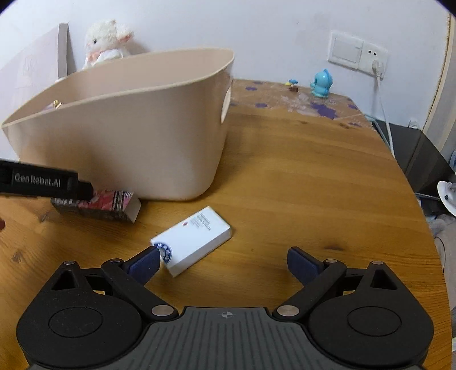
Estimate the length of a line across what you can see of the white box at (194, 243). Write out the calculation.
True size: about 3.5 cm
Endpoints: (181, 221), (203, 257)
Apparent size = sqrt((203 - 181)^2 + (257 - 221)^2) = 42 px
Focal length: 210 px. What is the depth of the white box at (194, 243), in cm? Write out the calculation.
Distance = focal length * true size / apparent size = 210 * 3.5 / 42 = 17.5 cm
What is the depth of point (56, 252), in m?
0.162
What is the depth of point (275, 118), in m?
0.341
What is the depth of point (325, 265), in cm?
9.3
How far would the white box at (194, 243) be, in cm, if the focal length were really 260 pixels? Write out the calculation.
Distance = focal length * true size / apparent size = 260 * 3.5 / 42 = 21.7 cm
